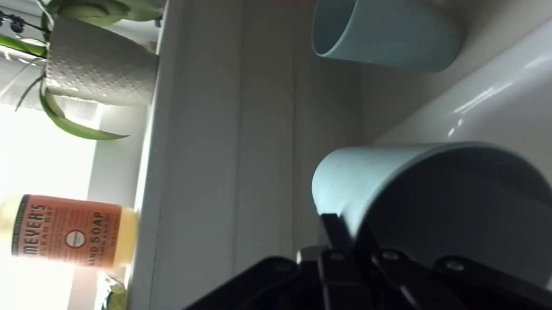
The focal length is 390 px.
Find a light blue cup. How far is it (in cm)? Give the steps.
Location: (398, 33)
Edge pixels: (313, 21), (463, 40)
Size in pixels = √((463 − 313)² + (40 − 21)²) = 151 px
Real size ≈ 14.6 cm
Distance = focal length × real size ÷ size in pixels = 390 × 14.6 ÷ 151 = 37.7 cm
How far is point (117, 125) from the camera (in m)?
0.513
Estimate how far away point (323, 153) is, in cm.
49.9
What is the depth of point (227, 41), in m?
0.519
